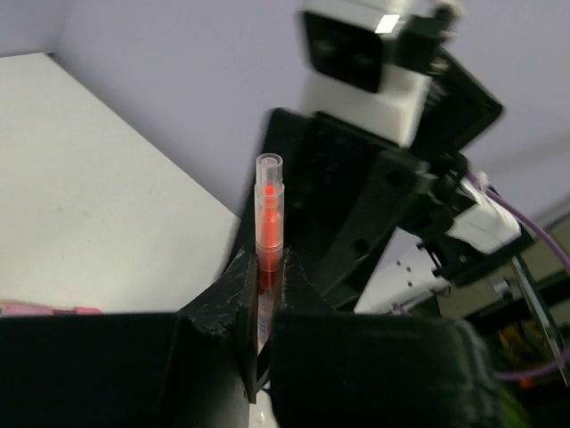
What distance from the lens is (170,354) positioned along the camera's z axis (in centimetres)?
3.8

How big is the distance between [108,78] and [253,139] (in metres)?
0.354

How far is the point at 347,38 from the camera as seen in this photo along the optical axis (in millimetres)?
147

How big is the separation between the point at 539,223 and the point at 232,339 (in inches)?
33.37

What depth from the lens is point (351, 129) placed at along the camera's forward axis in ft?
0.551

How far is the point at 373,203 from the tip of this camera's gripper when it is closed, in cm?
5.2

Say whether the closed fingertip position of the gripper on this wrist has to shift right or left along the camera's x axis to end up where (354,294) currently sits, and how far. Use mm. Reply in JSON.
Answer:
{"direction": "right", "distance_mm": 43}

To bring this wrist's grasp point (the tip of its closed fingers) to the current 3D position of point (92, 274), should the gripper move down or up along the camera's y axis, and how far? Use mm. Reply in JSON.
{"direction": "down", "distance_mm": 68}

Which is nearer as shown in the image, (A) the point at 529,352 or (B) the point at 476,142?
(B) the point at 476,142

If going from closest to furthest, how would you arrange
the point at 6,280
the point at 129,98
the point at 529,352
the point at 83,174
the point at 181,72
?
the point at 6,280
the point at 83,174
the point at 181,72
the point at 129,98
the point at 529,352

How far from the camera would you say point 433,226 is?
0.946 feet

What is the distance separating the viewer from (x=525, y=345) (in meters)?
3.337

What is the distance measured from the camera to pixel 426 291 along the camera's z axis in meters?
0.514

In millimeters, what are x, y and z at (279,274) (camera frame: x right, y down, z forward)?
(-2, 18, 112)

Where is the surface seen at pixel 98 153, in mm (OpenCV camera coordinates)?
(-360, -122, 669)

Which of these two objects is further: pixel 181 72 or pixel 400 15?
pixel 181 72

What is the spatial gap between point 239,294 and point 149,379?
0.059 meters

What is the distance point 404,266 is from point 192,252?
390 mm

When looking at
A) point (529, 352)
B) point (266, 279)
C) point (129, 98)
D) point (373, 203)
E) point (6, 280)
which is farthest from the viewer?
point (529, 352)

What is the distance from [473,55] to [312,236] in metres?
0.591

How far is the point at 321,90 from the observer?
174mm

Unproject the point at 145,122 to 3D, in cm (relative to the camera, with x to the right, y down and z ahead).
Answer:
(-32.4, -22.0, 81.0)

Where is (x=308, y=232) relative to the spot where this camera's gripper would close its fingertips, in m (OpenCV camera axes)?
(0.019, -0.008, 0.045)

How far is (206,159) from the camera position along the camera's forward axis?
825mm

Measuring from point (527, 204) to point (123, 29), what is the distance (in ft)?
2.992

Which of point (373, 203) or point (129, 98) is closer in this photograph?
point (373, 203)

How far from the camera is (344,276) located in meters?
0.161
